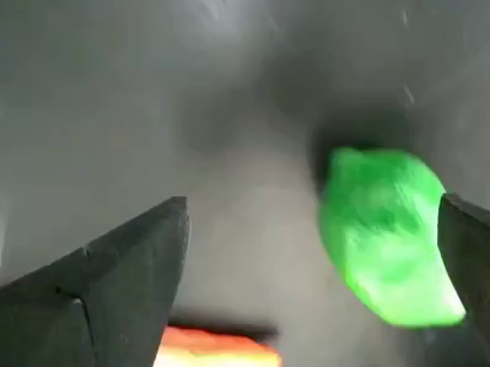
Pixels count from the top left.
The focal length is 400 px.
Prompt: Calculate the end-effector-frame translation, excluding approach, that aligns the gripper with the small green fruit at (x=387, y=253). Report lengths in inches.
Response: 0.9 to the right, then 0.9 down

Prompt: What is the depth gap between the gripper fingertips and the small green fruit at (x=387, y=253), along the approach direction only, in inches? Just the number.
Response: 0.6

